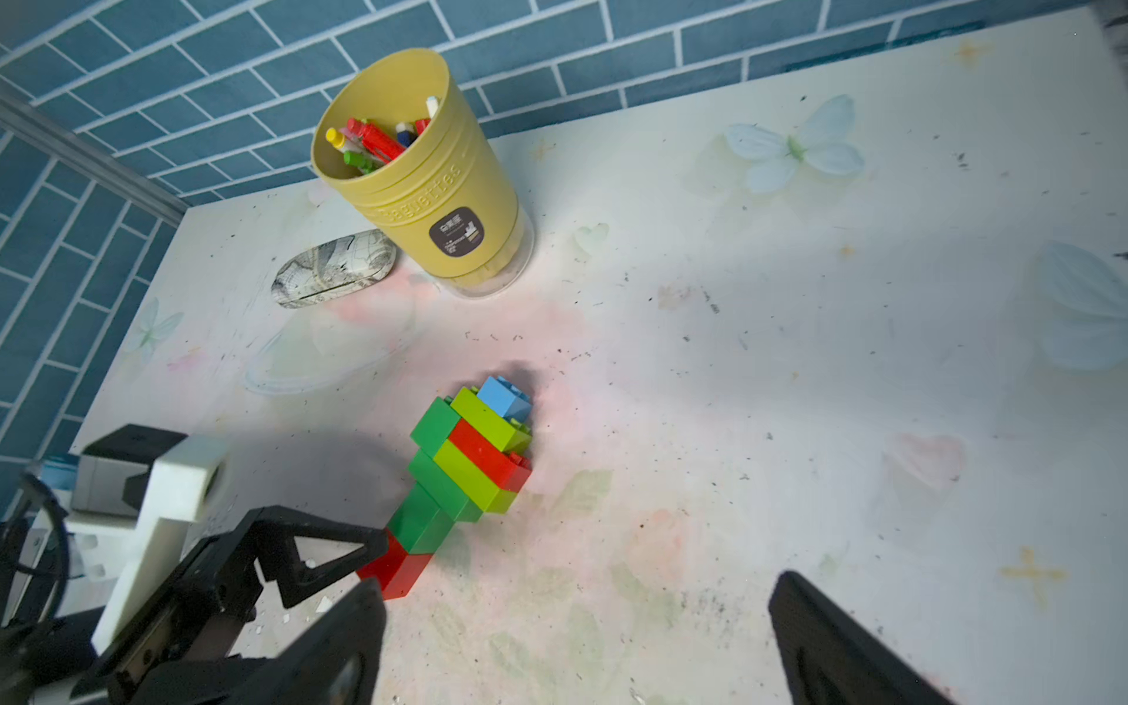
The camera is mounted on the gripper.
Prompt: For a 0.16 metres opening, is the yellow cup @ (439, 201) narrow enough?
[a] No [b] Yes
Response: b

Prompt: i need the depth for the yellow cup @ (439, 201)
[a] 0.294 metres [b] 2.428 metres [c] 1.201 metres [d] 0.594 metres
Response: a

